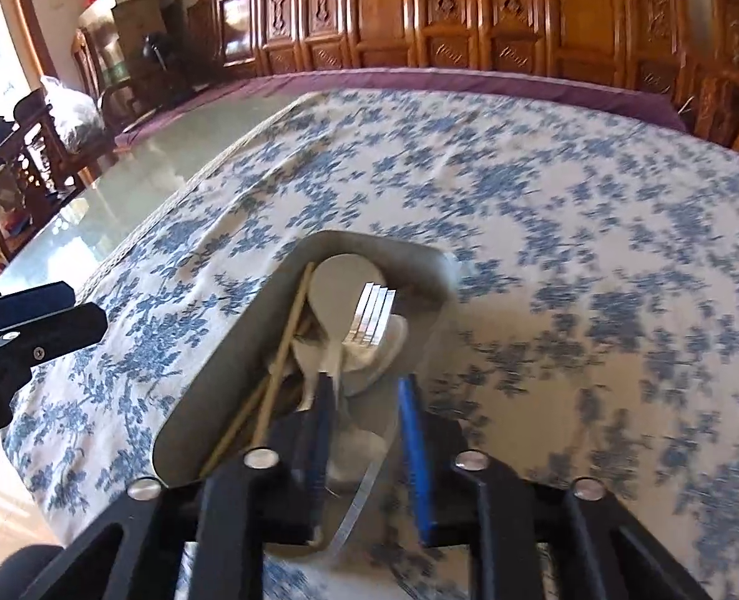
<question>Camera-to-point (x=180, y=20) range (cm)? A rough figure will do.</question>
<answer>144 centimeters</answer>
<question>Range to point (x=575, y=231) (cm)? A rough figure will do.</question>
<answer>33 centimeters</answer>
<question>How much distance separates the camera from point (x=587, y=260) (cm)? A rough figure will do.</question>
<answer>30 centimeters</answer>
<question>From this vantage point, how far off is point (x=234, y=49) (cm)? A rough figure will do.</question>
<answer>143 centimeters</answer>
<question>Depth to point (x=185, y=245), please. (in cm) A rough figure will do.</question>
<answer>41 centimeters</answer>
